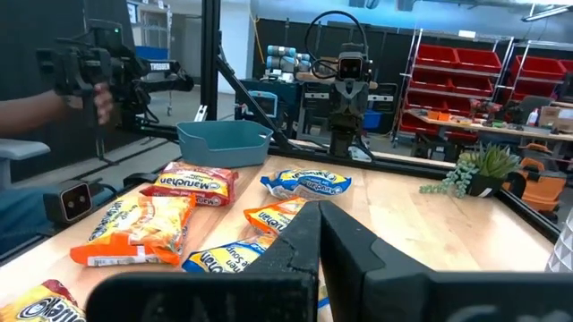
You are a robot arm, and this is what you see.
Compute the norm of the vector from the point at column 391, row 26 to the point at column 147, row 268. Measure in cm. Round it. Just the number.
440
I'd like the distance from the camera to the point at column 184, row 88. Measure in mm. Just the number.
927
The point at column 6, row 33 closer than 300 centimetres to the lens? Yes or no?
yes
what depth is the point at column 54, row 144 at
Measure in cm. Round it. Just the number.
242
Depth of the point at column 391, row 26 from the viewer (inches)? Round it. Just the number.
155
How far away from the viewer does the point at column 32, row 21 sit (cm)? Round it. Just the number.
204
